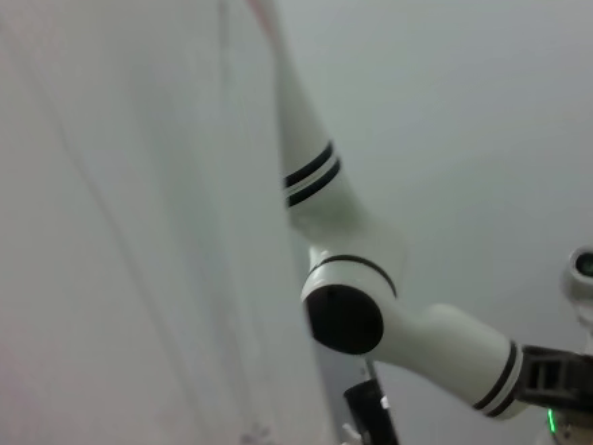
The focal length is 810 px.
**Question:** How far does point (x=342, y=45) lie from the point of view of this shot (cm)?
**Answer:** 84.7

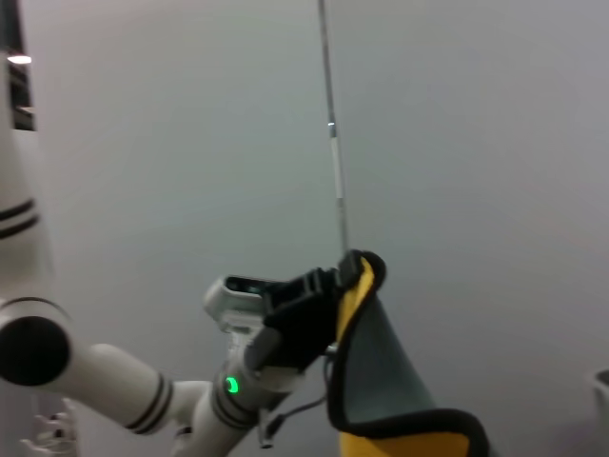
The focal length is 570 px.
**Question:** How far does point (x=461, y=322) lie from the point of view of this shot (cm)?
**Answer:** 77.6

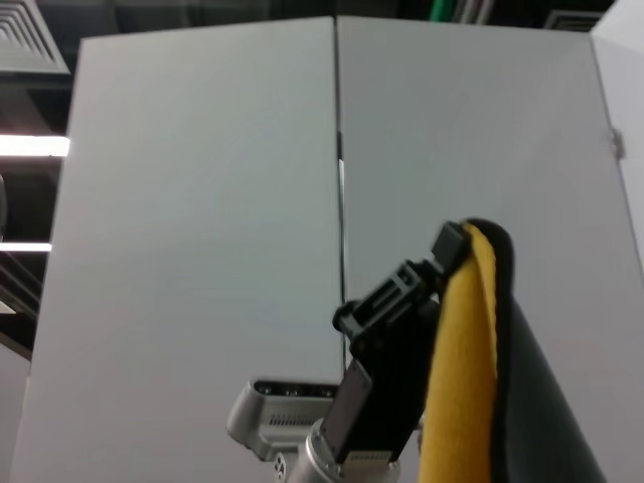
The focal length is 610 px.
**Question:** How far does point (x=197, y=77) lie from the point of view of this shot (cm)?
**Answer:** 90.0

